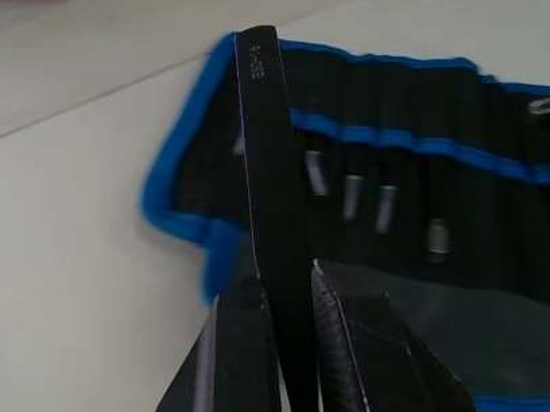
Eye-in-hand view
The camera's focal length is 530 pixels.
I'm trying to tell which is farther from the camera, pixel column 450, row 401 or pixel column 290, row 135.
A) pixel column 290, row 135
B) pixel column 450, row 401
A) pixel column 290, row 135
Pixel column 289, row 22: how much farther than pixel column 184, row 387?
A) 26.2 cm
B) 47.1 cm
C) 84.8 cm
A) 26.2 cm
Could you estimate how far pixel column 237, row 342 is from the camera?
A) 3.6 cm
B) 6.9 cm
B) 6.9 cm
What's the camera depth reading for pixel column 370, row 167?
A) 40.0 cm
B) 23.4 cm
C) 13.7 cm
B) 23.4 cm
How far is pixel column 498, row 212 from me, looking through this camera?
A) 22.6 cm
B) 36.0 cm
A) 22.6 cm
